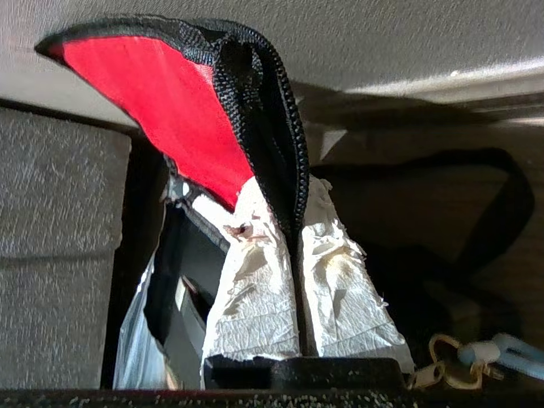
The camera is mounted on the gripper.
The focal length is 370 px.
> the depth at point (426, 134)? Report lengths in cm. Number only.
33.5
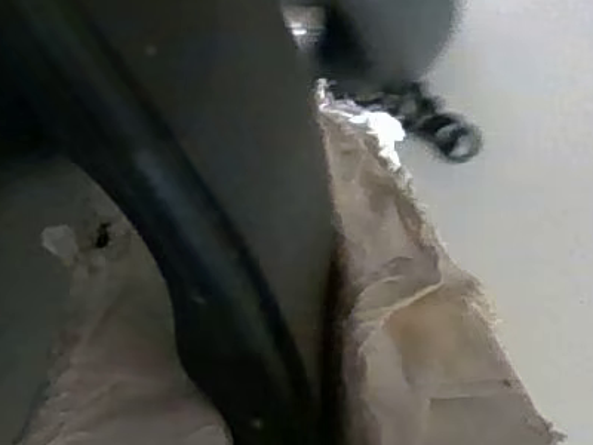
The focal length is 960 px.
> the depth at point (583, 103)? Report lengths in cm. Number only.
38.1
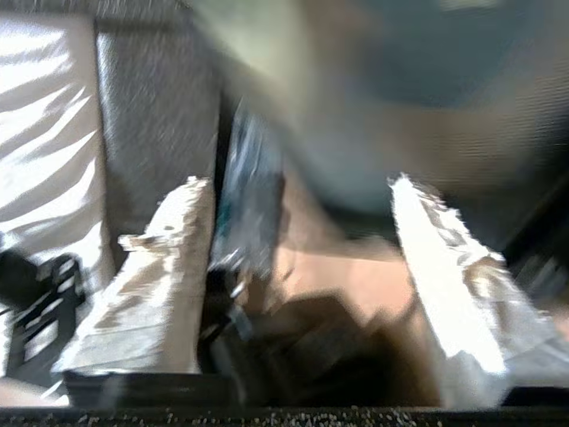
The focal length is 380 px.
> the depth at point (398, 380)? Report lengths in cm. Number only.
47.5
